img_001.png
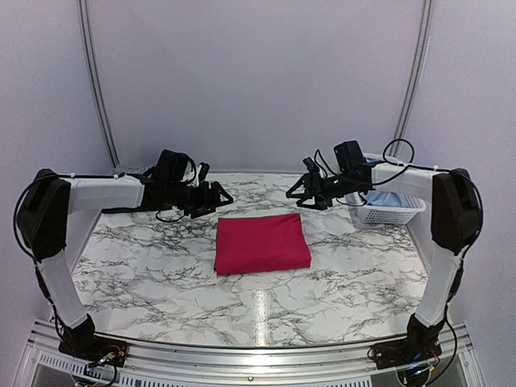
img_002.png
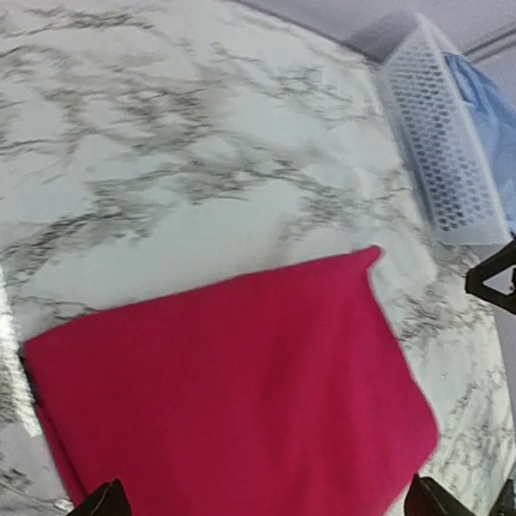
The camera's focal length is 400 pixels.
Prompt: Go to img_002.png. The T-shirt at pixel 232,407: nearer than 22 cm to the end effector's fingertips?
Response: Yes

